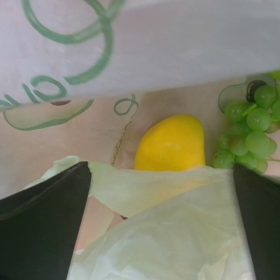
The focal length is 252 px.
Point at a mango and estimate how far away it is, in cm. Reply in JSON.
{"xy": [169, 143], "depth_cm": 19.9}
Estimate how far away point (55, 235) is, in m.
0.104
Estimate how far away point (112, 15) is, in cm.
16.7
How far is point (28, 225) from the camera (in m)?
0.083
